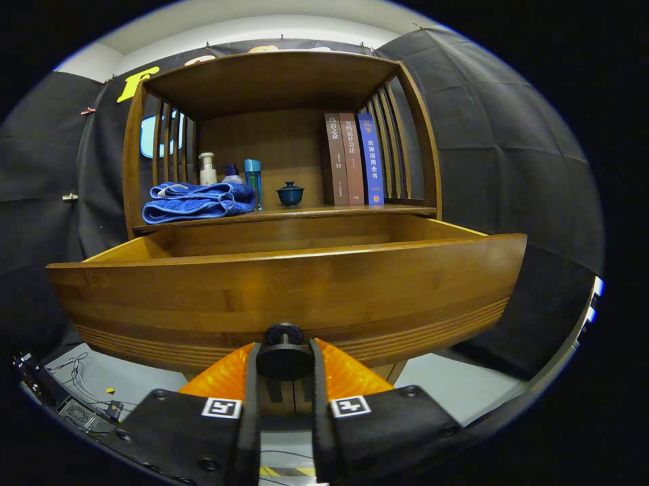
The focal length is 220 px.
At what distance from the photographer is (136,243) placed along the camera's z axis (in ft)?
0.816

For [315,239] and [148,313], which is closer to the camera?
[148,313]

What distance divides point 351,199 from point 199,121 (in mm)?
571

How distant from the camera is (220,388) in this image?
0.072m

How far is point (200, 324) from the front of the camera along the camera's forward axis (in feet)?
0.436

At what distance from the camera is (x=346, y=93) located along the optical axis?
1.596ft

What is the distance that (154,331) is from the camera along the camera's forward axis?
127 mm

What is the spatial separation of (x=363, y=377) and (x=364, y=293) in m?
0.072

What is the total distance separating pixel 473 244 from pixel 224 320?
21.2 centimetres

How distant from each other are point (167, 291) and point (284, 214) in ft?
0.710

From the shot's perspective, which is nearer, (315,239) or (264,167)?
(315,239)

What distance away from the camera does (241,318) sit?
0.452ft

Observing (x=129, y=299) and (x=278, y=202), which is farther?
(x=278, y=202)

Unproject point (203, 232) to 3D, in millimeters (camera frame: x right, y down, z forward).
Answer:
(-198, -22, 328)

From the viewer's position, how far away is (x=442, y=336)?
175 mm

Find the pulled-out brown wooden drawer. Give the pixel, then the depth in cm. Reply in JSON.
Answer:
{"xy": [282, 297], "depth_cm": 14.0}

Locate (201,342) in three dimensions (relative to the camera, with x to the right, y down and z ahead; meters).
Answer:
(-0.093, 0.089, 0.136)

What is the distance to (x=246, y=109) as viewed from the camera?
53.9cm
